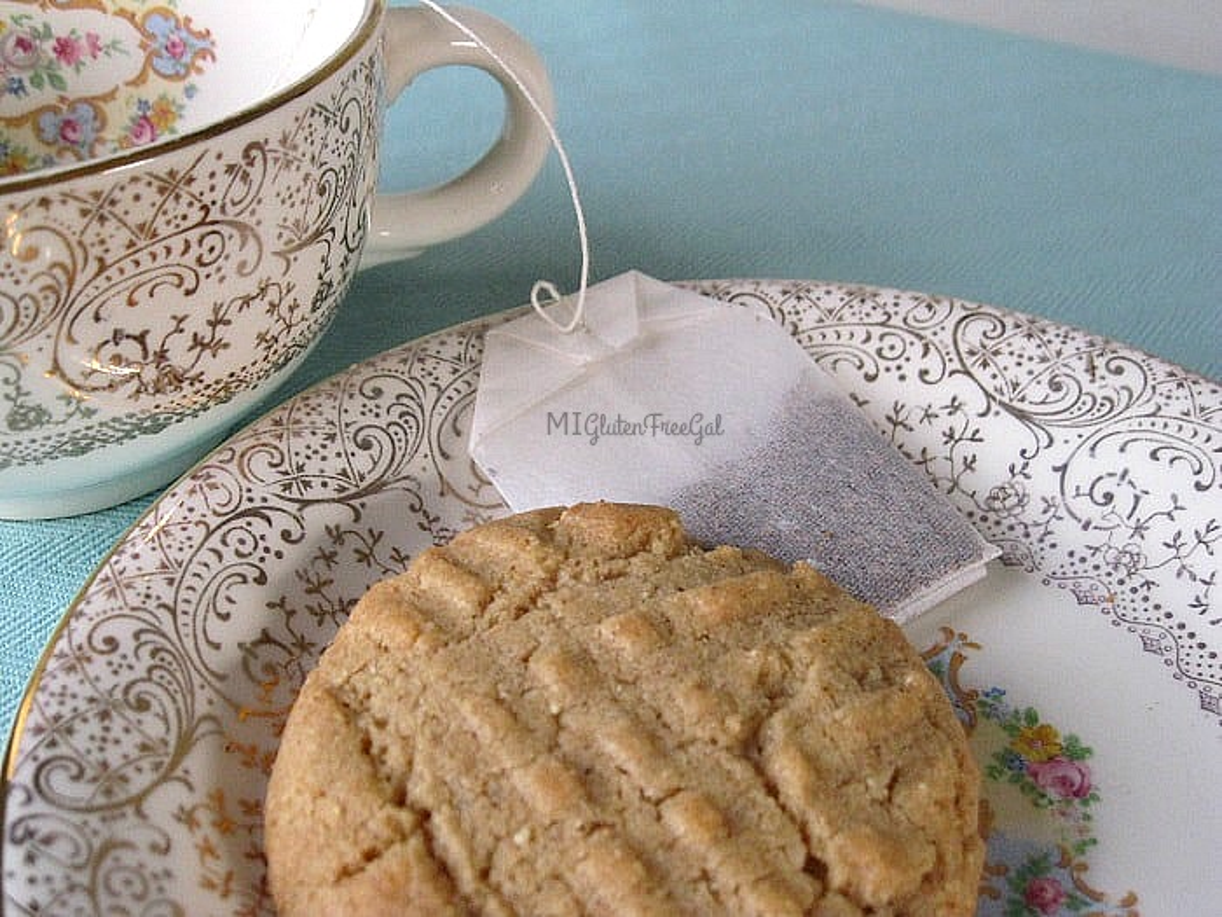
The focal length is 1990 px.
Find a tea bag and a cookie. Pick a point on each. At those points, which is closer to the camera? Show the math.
Tea bag: at (707, 430), depth ~ 22.2 cm
Cookie: at (617, 739), depth ~ 17.2 cm
Compare the depths: 17.2 < 22.2
Closer to the camera: cookie
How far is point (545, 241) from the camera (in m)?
0.267
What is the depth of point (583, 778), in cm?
17.0
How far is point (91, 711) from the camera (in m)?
0.178
